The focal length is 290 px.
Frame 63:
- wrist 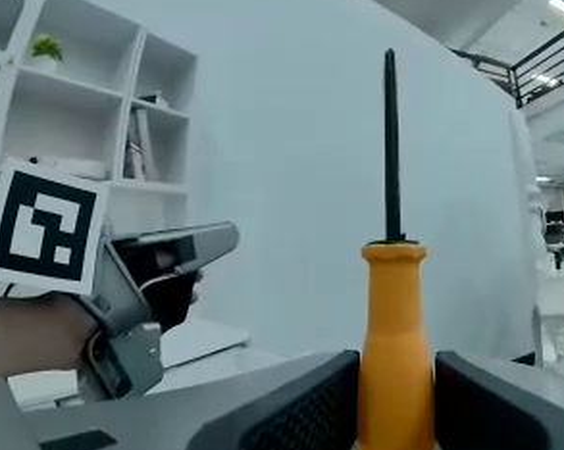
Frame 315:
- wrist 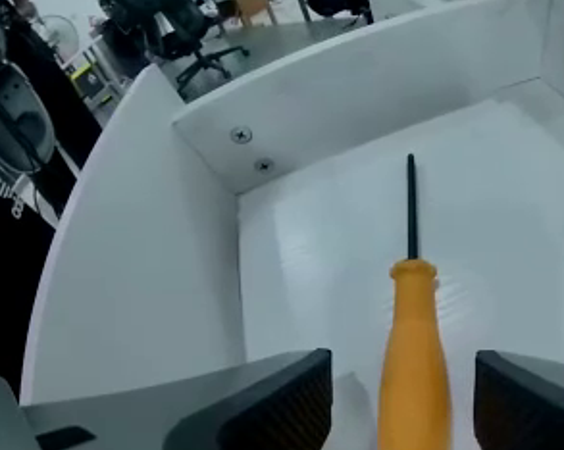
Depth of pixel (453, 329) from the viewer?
The estimated depth of pixel (453, 329) from the camera is 0.11 m.

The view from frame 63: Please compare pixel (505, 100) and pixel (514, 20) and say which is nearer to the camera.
Pixel (505, 100) and pixel (514, 20) differ in depth, and the closer of them is pixel (505, 100).

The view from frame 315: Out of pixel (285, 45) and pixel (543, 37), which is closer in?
Of pixel (285, 45) and pixel (543, 37), the camera is closer to pixel (543, 37).

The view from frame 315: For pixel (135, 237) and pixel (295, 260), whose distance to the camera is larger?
In terms of distance to the camera, between pixel (135, 237) and pixel (295, 260) the larger belongs to pixel (295, 260).

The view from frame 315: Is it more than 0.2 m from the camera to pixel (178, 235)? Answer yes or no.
no

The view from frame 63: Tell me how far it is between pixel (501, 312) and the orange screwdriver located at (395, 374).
The 3D distance between pixel (501, 312) and the orange screwdriver located at (395, 374) comes to 1.91 m.

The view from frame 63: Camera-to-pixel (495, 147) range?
The camera is separated from pixel (495, 147) by 1.50 m.

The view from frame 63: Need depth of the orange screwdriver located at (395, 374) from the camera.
The distance from the camera to the orange screwdriver located at (395, 374) comes out to 0.09 m.

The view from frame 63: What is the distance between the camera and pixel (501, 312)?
The camera is separated from pixel (501, 312) by 1.41 m.

